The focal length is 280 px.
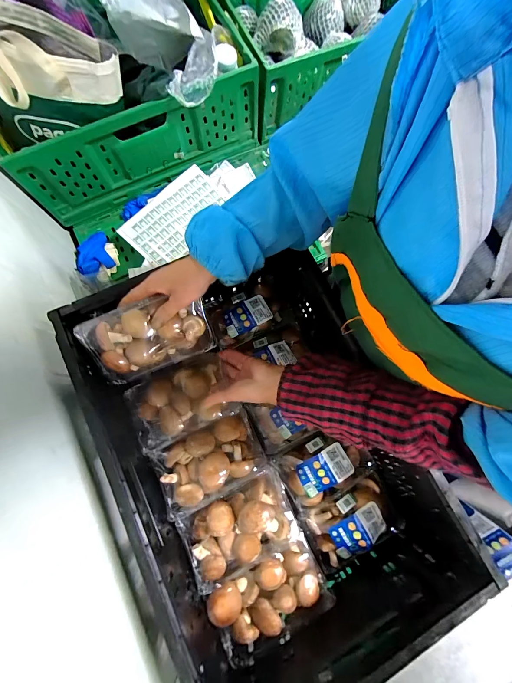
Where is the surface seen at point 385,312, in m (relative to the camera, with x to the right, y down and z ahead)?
(0.122, -0.027, 0.260)

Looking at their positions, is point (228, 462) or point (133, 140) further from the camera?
point (133, 140)

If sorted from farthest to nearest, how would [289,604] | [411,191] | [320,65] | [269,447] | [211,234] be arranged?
[320,65] → [269,447] → [289,604] → [211,234] → [411,191]

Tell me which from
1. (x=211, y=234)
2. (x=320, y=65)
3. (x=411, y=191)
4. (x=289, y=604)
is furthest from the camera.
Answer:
(x=320, y=65)

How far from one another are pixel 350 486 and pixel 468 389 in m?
0.381

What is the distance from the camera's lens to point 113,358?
40.7 cm

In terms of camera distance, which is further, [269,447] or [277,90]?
[277,90]

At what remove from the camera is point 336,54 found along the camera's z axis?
0.719m

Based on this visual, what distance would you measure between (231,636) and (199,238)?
0.562 metres

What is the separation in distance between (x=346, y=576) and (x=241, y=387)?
1.233 ft

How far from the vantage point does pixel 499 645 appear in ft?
1.534

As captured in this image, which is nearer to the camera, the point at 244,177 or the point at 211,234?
the point at 211,234

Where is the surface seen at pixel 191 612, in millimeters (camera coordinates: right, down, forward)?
(-88, 368, 377)

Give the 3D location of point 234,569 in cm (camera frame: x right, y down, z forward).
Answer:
(-3.3, 35.3, 43.1)

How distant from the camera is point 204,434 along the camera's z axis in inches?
18.40

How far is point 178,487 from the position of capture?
43.9cm

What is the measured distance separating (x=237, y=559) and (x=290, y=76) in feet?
3.503

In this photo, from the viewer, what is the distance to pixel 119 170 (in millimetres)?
730

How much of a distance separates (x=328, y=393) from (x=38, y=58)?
29.80 inches

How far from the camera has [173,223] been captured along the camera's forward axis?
0.735m

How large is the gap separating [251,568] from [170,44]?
1318 millimetres

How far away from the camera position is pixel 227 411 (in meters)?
0.487

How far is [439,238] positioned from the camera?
18.1cm
